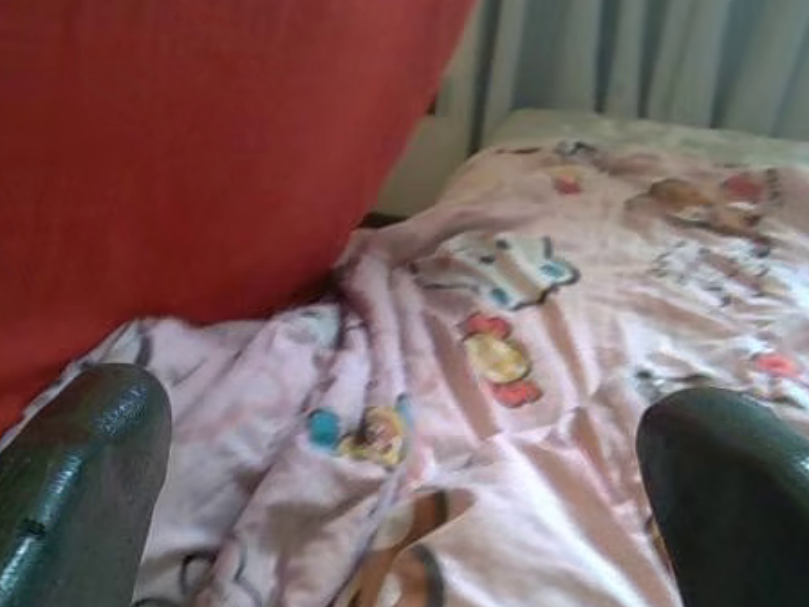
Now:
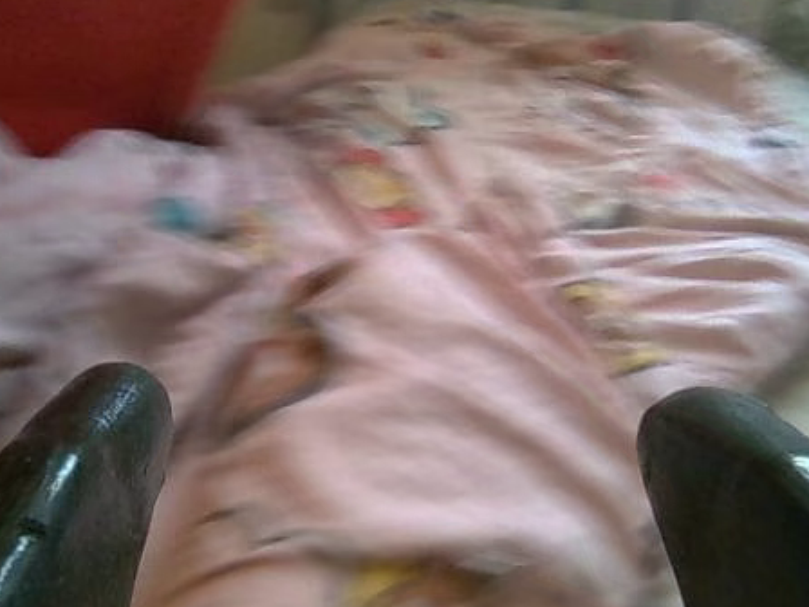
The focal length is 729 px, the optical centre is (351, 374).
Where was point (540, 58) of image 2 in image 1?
[677, 197]
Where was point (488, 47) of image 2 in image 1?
[624, 180]
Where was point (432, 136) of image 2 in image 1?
[559, 297]
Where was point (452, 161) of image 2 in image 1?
[574, 329]
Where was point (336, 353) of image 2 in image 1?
[447, 592]
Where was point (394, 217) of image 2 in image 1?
[516, 393]
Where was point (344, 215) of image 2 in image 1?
[469, 395]
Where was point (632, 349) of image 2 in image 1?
hidden
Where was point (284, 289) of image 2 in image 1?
[412, 496]
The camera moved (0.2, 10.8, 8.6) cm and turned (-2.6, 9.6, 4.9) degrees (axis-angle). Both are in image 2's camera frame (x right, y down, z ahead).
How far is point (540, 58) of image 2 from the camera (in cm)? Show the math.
Match in image 1: (677, 197)
Lens distortion: small
With the camera's turn undone = (677, 197) rotated by (2.6, -9.6, -4.9) degrees = (526, 151)
Disparity in y = 151 - 58 = 93 px
Pixels from centre = 151 - 374 = -223 px
Depth = (focal length * move down - pixels from centre * move ahead) / disparity = (729 * 10.8 - (-223) * 8.6) / 93 = (7873.2 - (-1917.8)) / 93 = 9791 / 93 = 105.3 cm
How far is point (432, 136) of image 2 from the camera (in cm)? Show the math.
Match in image 1: (559, 297)
Lens distortion: small
With the camera's turn undone = (559, 297) rotated by (2.6, -9.6, -4.9) degrees = (424, 254)
Disparity in y = 254 - 136 = 118 px
Pixels from centre = 254 - 374 = -120 px
Depth = (focal length * move down - pixels from centre * move ahead) / disparity = (729 * 10.8 - (-120) * 8.6) / 118 = (7873.2 - (-1032)) / 118 = 8905.2 / 118 = 75.5 cm
